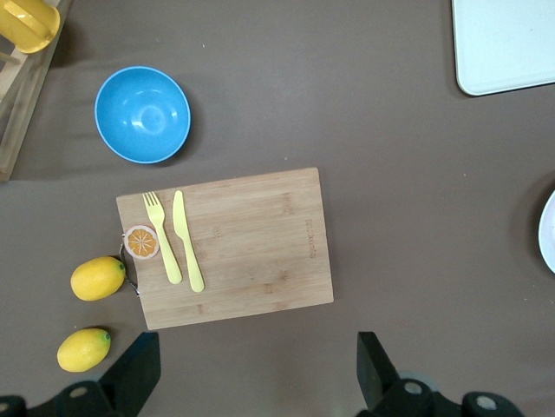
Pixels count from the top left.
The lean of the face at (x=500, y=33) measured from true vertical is 89°.
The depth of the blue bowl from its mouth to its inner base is 39 mm.
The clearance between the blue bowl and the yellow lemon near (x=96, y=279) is 160 mm.
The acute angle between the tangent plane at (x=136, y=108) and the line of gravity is 69°.
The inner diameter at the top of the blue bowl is 126 mm.
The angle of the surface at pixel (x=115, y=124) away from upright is 45°.
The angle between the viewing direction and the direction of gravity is 10°.
